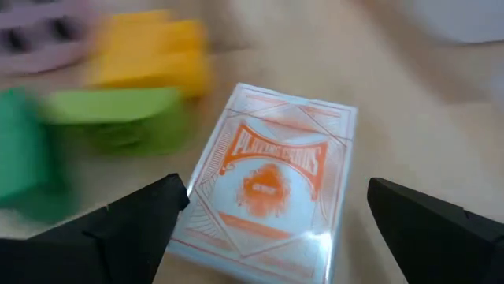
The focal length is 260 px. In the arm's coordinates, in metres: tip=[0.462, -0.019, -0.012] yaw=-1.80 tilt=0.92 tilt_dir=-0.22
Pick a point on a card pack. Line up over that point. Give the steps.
Card pack: pixel (268, 181)
Where the gripper would land: (276, 187)
Gap right in the picture ≈ -0.004 m
Gap up in the picture ≈ 0.003 m
Picture right, in the arm's axes = (cos(yaw), sin(yaw)) = (cos(-1.80), sin(-1.80)) = (-0.227, -0.974)
Picture up, in the arm's axes = (-sin(yaw), cos(yaw)) = (0.974, -0.227)
Move = gap right * picture right + gap up * picture up = -0.004 * (-0.227, -0.974) + 0.003 * (0.974, -0.227) = (0.004, 0.003) m
Target = tip + move = (0.462, -0.019) + (0.004, 0.003) = (0.466, -0.016) m
Distance to move = sqrt(0.004^2 + 0.003^2) = 0.005 m
Lined up to begin with (within 0.02 m)? 0.005 < 0.02, so yes
